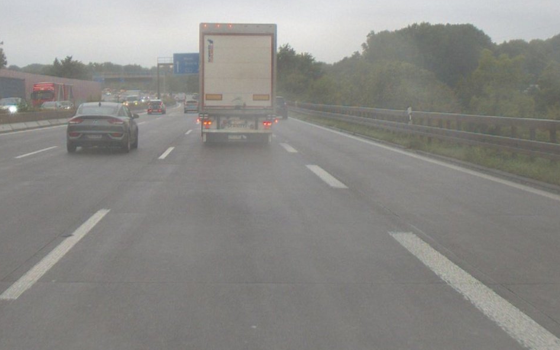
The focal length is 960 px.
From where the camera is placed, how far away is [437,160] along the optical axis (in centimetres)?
2568

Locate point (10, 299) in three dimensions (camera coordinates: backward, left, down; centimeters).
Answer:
(-752, 211, 93)

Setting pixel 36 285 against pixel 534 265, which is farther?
pixel 534 265

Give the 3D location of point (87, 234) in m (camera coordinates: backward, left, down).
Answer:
(-11.19, 2.25, 0.66)

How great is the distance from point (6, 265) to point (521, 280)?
4725mm

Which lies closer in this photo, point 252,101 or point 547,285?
point 547,285

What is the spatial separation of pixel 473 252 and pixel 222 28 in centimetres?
2160

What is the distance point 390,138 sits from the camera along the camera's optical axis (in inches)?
1376

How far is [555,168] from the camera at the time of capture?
19124mm

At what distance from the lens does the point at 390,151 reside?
3048 centimetres

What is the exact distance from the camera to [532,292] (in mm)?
7997

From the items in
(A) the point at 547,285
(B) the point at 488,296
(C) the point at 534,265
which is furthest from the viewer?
(C) the point at 534,265

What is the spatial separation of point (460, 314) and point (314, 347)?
1.52 metres

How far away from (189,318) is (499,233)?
5.77 meters

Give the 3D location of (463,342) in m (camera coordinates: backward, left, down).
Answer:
(-6.33, -1.19, 1.02)

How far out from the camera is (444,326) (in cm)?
685

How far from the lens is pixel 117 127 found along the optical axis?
25836mm

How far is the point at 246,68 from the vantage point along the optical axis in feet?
102

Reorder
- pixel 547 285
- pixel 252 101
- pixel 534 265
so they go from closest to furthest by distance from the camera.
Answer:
pixel 547 285 → pixel 534 265 → pixel 252 101

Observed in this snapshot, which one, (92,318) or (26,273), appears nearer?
(92,318)

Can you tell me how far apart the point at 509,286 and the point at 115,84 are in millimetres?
23831

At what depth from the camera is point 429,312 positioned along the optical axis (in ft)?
23.6

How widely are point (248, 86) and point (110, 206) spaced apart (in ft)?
57.0
